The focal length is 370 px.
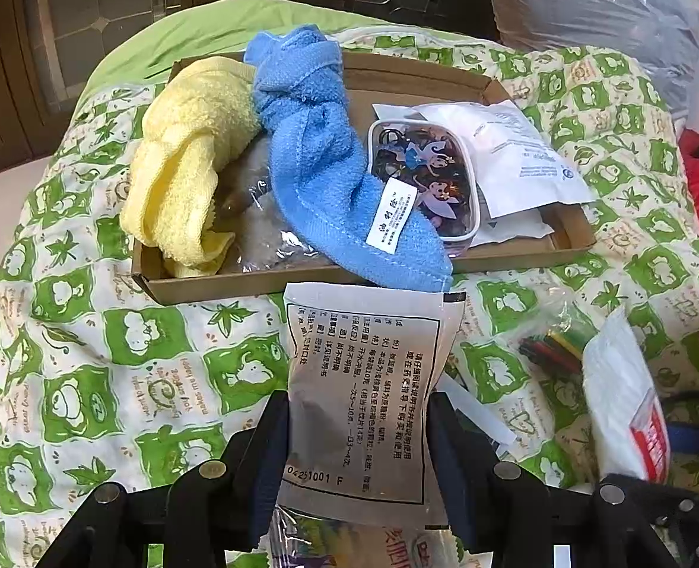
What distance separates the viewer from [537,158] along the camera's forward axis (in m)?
0.216

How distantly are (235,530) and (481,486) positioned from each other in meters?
0.054

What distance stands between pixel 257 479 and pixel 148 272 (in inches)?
4.90

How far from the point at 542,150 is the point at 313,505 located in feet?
0.844

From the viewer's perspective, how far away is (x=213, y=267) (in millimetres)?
175

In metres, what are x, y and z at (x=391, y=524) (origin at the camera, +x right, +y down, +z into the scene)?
(0.013, 0.075, 0.096)

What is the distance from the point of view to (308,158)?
0.594ft

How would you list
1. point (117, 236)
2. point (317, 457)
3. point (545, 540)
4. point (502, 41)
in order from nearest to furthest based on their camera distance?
point (545, 540), point (317, 457), point (117, 236), point (502, 41)

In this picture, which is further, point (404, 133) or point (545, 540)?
point (404, 133)

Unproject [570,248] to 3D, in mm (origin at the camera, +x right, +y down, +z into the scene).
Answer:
(157, -28, 227)

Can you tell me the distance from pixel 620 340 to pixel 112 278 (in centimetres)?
27.3

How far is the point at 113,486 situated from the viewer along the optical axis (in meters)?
0.063

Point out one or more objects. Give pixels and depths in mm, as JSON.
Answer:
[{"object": "printed sachet", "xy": [362, 396], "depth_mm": 111}, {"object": "cardboard tray", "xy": [528, 263], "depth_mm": 234}]

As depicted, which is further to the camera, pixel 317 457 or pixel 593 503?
pixel 317 457

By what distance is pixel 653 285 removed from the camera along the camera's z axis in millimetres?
198

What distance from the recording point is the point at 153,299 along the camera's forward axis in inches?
6.86

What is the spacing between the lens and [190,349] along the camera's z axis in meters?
0.170

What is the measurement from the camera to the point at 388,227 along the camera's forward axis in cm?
17.6
